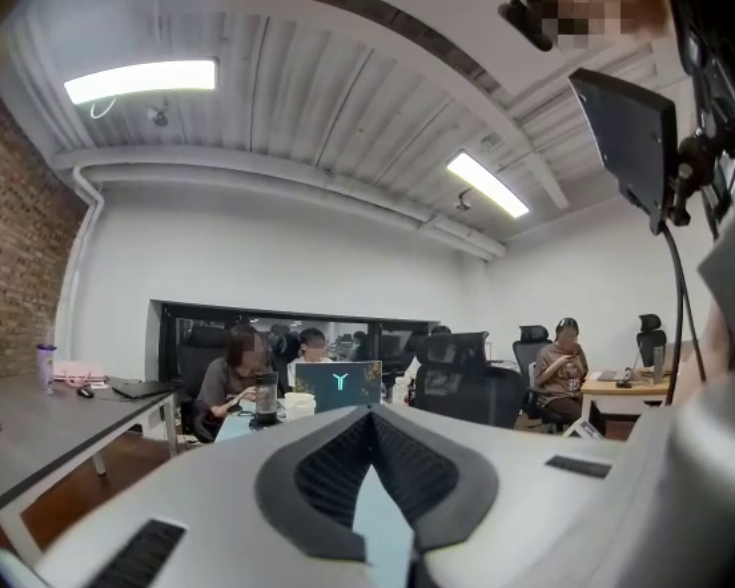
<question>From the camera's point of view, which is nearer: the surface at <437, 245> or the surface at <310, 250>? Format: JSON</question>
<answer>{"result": "surface at <310, 250>"}</answer>
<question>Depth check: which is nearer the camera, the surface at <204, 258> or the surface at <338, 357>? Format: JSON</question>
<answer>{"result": "surface at <204, 258>"}</answer>
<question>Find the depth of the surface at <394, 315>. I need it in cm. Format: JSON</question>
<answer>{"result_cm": 250}</answer>
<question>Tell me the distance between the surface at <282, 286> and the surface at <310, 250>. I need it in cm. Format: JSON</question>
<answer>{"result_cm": 50}</answer>
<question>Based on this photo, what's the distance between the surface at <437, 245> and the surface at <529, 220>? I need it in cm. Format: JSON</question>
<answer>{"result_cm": 142}</answer>
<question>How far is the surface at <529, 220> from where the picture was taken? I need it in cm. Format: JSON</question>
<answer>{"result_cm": 239}</answer>
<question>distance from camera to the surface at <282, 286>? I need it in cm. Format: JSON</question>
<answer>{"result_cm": 192}</answer>
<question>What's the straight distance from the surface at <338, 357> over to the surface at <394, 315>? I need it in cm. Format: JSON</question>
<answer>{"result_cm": 86}</answer>
